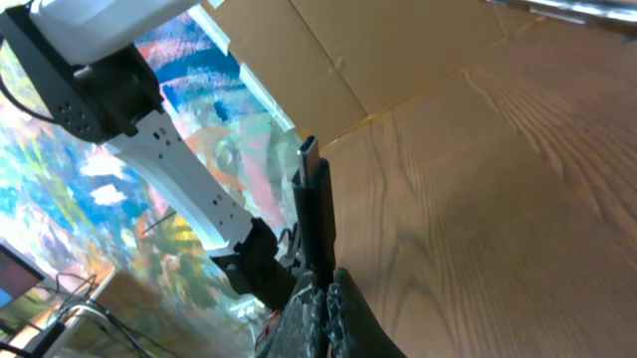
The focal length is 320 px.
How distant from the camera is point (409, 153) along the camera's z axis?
660mm

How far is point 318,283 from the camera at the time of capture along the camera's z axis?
8.7 centimetres

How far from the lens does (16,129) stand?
3.597 ft

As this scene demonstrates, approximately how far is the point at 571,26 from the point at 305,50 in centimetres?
58.0

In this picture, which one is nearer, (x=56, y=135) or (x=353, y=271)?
(x=353, y=271)

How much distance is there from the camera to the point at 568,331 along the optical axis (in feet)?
0.911

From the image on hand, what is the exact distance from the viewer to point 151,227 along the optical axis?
4.190ft

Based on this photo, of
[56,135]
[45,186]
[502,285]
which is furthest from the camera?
[45,186]

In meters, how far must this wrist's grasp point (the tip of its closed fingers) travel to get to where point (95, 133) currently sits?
0.329

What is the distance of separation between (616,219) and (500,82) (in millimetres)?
411

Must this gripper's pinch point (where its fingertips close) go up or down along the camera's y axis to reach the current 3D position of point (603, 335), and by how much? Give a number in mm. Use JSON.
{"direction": "down", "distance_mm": 95}

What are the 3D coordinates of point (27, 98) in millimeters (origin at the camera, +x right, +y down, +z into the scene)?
(-917, -249, 1017)

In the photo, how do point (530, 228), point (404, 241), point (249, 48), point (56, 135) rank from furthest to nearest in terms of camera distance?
point (56, 135) > point (249, 48) > point (404, 241) > point (530, 228)

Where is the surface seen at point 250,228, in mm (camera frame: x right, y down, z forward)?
(-91, 71, 449)

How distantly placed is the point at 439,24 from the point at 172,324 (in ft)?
5.717

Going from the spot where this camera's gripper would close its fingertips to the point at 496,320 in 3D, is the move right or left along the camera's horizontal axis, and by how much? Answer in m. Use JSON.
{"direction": "right", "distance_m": 0.181}

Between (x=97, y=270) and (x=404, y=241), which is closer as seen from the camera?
(x=404, y=241)

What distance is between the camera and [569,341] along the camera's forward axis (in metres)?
0.273

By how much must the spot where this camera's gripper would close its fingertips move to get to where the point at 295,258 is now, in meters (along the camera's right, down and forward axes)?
(-0.036, 0.108, 0.475)

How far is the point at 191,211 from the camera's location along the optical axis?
403mm

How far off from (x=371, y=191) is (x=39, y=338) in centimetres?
130.2

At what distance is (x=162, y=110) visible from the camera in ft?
1.218

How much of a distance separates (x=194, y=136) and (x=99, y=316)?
81.9cm

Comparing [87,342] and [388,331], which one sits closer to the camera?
[388,331]

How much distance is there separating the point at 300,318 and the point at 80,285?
1.758m

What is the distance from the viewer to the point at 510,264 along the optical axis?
0.356 meters

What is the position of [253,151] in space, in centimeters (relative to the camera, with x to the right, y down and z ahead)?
(-20.0, -8.2, 103.7)
